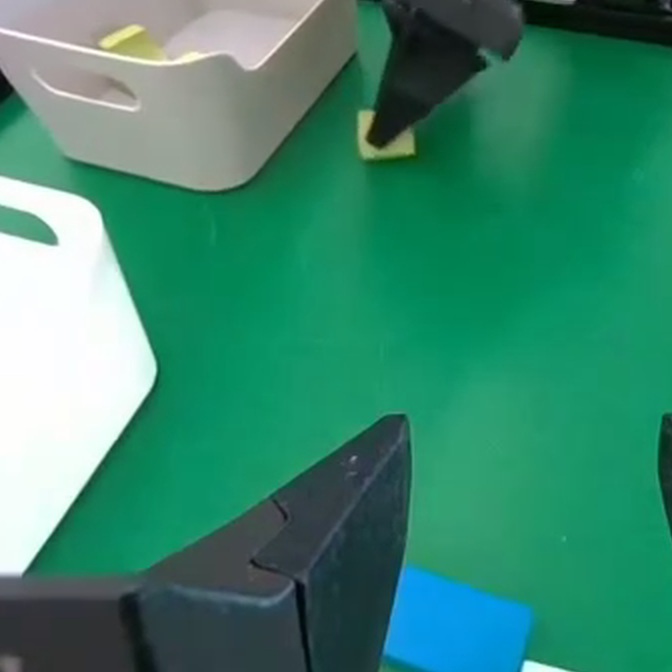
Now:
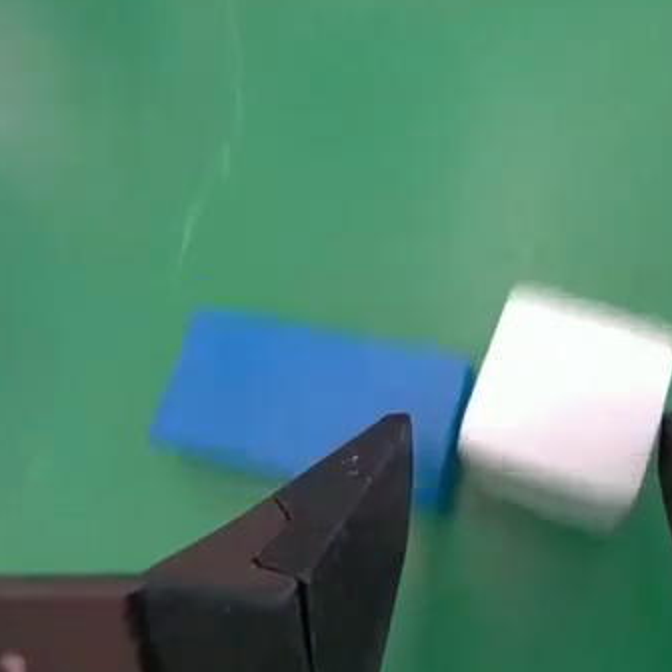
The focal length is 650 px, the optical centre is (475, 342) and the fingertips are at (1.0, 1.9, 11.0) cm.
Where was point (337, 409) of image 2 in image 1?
[460, 637]
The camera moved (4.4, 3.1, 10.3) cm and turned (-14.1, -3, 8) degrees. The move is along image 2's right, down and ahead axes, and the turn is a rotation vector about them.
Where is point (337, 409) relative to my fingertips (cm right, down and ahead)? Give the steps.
Same point in image 1: (460, 637)
Lens distortion: small
With the camera's turn undone = (460, 637) rotated by (14.1, 3, -8) degrees = (521, 458)
Parallax in x = 521 - 337 = 184 px
Pixels from centre = 521 - 475 = 46 px
Depth = (focal length * move right - pixels from centre * move ahead) / parallax = (650 * 4.4 - 46 * 10.3) / 184 = (2860 - 473.8) / 184 = 2386.2 / 184 = 13.0 cm
Right of the camera = (x - centre x) * depth / focal length = (337 - 475) * 13.0 / 650 = -2.8 cm
Down from the camera = (y - centre y) * depth / focal length = (409 - 342) * 13.0 / 650 = 1.3 cm
Offset = (right, down, depth) - fingertips = (-2.8, 1.3, 13.0) - (1.0, 1.9, 11.0) = (-3.8, -0.6, 2.0) cm
Between the fingers? no
